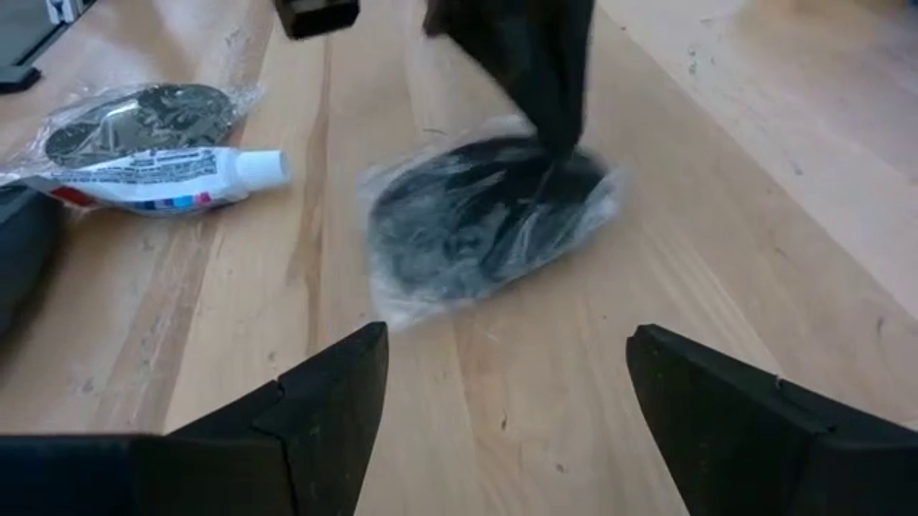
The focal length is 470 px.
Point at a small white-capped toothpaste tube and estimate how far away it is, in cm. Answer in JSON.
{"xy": [182, 179], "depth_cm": 19.8}
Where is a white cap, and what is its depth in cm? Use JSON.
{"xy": [263, 172], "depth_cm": 20.3}
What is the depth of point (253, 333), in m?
0.164
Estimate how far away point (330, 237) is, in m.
0.192
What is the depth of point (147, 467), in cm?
3.7
